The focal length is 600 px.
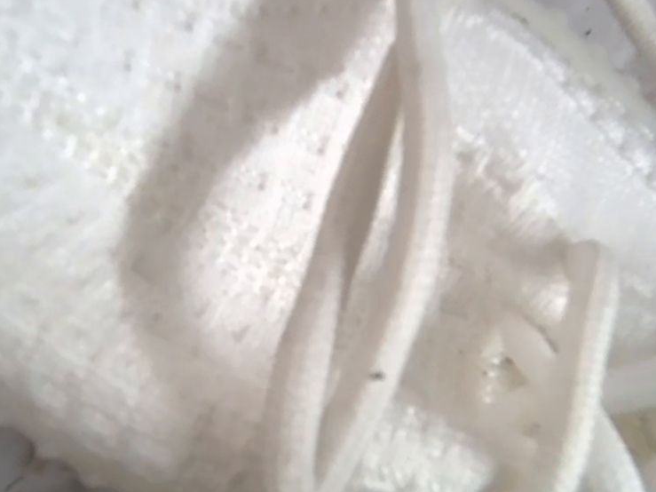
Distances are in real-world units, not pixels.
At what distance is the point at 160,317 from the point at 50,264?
0.50 inches

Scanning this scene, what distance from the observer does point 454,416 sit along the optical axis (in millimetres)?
70

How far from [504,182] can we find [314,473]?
0.042m

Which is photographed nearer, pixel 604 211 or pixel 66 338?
pixel 66 338

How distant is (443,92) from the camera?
0.070 m

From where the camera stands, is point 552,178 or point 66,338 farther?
point 552,178

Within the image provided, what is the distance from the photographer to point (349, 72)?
7.3cm

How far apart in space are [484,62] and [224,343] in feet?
0.152

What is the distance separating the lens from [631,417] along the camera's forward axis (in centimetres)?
7.6

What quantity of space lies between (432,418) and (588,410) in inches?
0.67

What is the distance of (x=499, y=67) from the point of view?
0.264 ft

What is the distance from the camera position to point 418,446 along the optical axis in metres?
0.068

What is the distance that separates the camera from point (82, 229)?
0.204ft

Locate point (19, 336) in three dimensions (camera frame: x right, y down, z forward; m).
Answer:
(-0.031, 0.009, 0.059)

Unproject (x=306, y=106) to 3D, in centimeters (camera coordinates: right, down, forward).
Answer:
(-0.3, -1.5, 7.1)

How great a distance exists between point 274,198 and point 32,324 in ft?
0.095

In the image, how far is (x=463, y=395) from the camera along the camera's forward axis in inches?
2.83

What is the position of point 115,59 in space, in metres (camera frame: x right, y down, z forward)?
(-0.022, -0.018, 0.063)

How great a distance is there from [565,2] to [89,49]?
0.093m

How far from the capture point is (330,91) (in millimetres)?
72
